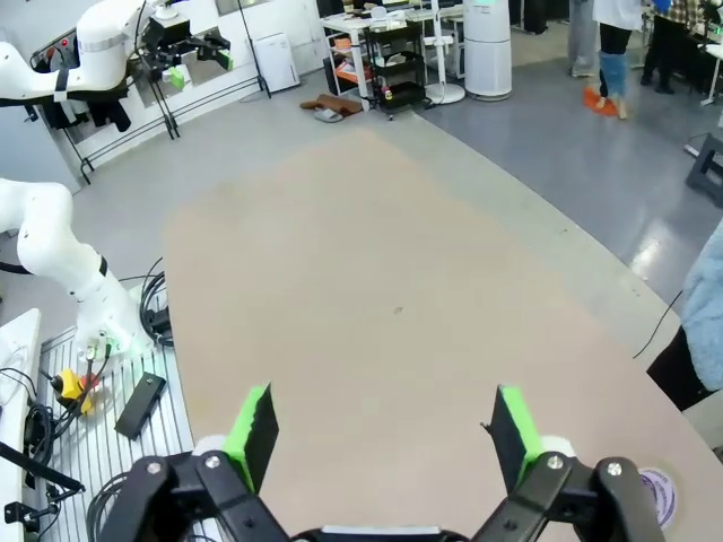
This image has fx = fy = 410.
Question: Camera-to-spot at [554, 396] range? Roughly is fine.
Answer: 0.5 meters

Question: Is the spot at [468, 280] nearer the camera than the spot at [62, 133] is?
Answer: Yes

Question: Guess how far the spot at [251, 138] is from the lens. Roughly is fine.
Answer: 3.0 meters

